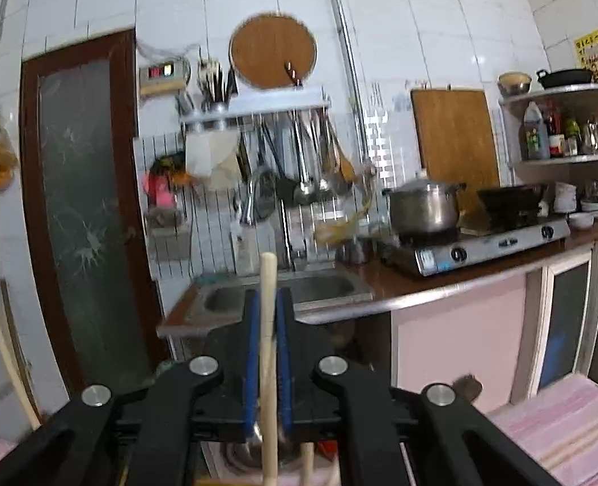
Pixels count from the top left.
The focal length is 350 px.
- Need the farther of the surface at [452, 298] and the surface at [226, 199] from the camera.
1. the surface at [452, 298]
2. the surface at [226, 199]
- 2.
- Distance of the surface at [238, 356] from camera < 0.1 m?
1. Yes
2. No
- 1.
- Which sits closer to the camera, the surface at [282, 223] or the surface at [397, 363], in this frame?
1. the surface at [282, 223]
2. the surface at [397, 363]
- 2.
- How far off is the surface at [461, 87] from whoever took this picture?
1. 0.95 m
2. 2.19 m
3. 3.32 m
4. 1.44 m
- 4.
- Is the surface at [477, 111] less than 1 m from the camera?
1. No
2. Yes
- 1.
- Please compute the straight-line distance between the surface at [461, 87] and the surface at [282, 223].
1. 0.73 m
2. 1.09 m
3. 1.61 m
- 2.
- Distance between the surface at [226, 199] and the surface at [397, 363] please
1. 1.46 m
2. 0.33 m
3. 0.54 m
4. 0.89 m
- 4.
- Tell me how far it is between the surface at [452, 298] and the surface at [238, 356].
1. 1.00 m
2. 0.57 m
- 1.
